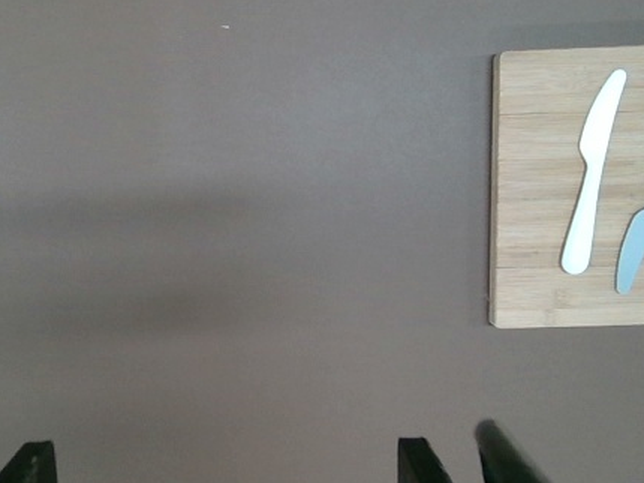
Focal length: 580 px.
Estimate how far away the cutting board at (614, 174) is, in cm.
50.2
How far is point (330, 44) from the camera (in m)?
0.494
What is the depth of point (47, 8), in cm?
49.5
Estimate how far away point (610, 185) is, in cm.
49.8
